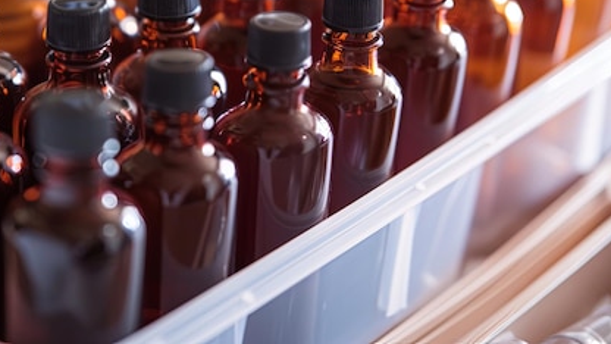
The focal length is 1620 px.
<question>Wider than 1.1 cm? I mean the black plastic cap near (74, 127). (Y/N)</question>
<answer>Y</answer>
<question>Find the distance between the black plastic cap near (74, 127) and the camera.</question>
<answer>Close to 45.5 cm.</answer>
